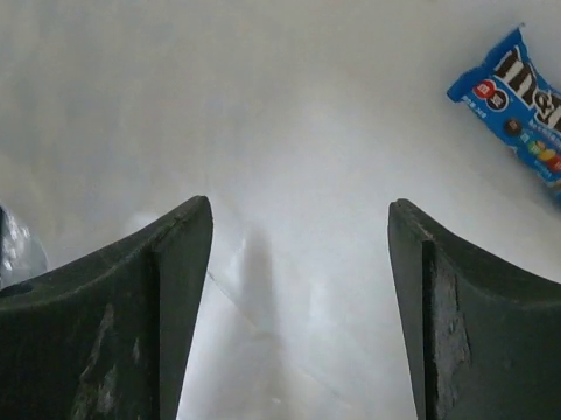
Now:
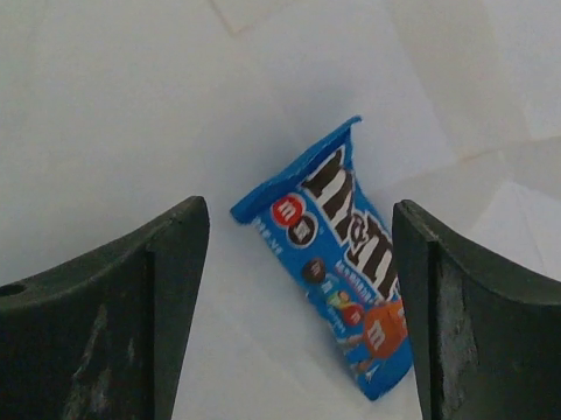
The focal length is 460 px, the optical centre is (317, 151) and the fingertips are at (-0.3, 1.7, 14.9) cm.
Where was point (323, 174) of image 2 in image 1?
[505, 64]
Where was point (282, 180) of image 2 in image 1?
[476, 71]
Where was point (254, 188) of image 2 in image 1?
[458, 78]
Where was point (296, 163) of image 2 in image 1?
[484, 60]
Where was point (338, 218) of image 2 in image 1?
[522, 90]
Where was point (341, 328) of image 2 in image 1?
[547, 174]
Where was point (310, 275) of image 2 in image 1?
[510, 130]
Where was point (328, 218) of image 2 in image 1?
[514, 91]
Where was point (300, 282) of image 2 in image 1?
[504, 137]
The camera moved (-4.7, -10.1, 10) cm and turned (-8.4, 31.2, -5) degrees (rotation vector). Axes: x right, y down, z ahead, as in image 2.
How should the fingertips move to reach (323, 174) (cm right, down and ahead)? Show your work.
Match in image 1: (505, 64)
Lens distortion: small
With the camera's turn undone = (505, 64) rotated by (8.4, -31.2, 5) degrees = (256, 4)
Disparity in y = 4 - 174 = -170 px
Pixels from centre = 4 - 151 = -147 px
Depth = (focal length × move down - pixels from centre × move ahead) / disparity = (460 × (-10.1) - (-147) × 10) / (-170) = (-4646 - (-1470)) / (-170) = -3176 / (-170) = 18.7 cm
Right of the camera = (x - centre x) × depth / focal length = (323 - 317) × 18.7 / 460 = 0.2 cm
Down from the camera = (y - centre y) × depth / focal length = (174 - 151) × 18.7 / 460 = 0.9 cm
From the fingertips = (right, down, depth) - fingertips = (0.2, 0.9, 18.7) - (-0.3, 1.7, 14.9) = (0.5, -0.8, 3.8) cm
If I closed now, would that point be between the fingertips? no
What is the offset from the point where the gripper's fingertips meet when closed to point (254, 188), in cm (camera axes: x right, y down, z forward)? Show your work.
Match in image 1: (458, 78)
Lens distortion: small
With the camera's turn undone = (458, 78) rotated by (8.4, -31.2, 5) degrees = (210, 9)
Disparity in y = 9 - 188 = -179 px
Pixels from centre = 9 - 151 = -142 px
Depth = (focal length × move down - pixels from centre × move ahead) / disparity = (460 × (-10.1) - (-142) × 10) / (-179) = (-4646 - (-1420)) / (-179) = -3226 / (-179) = 18.0 cm
Right of the camera = (x - centre x) × depth / focal length = (254 - 317) × 18.0 / 460 = -2.5 cm
Down from the camera = (y - centre y) × depth / focal length = (188 - 151) × 18.0 / 460 = 1.4 cm
From the fingertips = (right, down, depth) - fingertips = (-2.5, 1.4, 18.0) - (-0.3, 1.7, 14.9) = (-2.2, -0.3, 3.1) cm
If I closed now, would that point be between the fingertips? no
